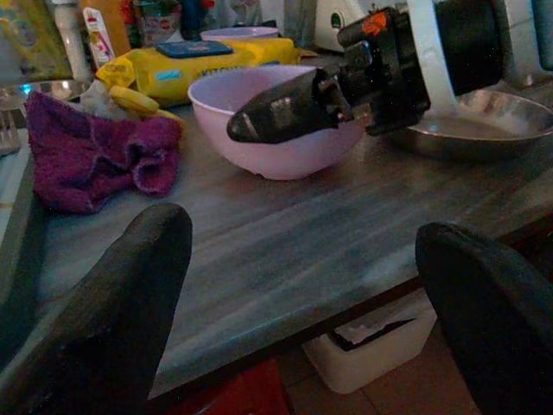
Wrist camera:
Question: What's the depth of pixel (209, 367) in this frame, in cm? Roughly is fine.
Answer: About 14 cm

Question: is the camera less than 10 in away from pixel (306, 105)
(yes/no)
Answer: Yes

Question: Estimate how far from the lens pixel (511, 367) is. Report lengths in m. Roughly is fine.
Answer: About 0.06 m

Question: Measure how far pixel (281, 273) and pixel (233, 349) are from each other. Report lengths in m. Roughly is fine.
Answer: About 0.04 m

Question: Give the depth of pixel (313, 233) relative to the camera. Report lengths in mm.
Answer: About 199 mm

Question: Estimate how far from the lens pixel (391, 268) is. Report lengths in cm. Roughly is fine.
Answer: About 18 cm

